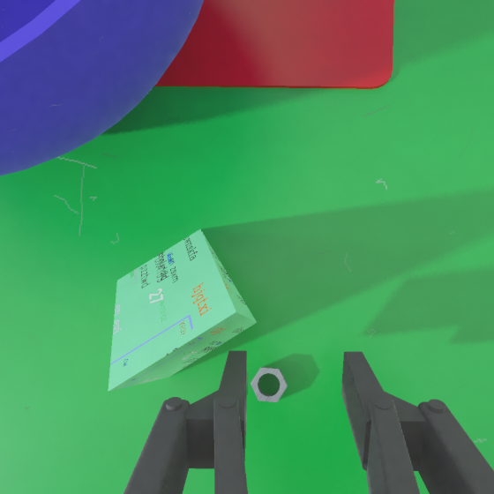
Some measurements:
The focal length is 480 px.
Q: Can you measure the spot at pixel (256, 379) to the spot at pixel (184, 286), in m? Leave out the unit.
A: 0.051
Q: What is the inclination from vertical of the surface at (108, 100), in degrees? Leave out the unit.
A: 17
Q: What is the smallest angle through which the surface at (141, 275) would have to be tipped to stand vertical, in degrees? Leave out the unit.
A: 36
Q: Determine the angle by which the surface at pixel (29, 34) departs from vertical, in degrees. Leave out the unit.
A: 89
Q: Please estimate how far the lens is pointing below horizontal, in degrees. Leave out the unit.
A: 77
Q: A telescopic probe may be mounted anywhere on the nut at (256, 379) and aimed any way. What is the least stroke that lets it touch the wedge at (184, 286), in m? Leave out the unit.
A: 0.017
